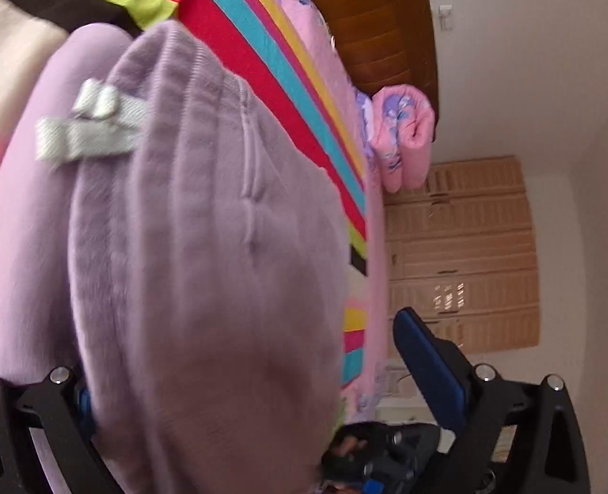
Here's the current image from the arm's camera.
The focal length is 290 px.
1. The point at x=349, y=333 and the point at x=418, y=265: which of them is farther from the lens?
Looks like the point at x=418, y=265.
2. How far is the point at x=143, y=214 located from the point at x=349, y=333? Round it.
0.5m
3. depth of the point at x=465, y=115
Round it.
2.0m, roughly.
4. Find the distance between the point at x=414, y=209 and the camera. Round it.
That's 2.9m.
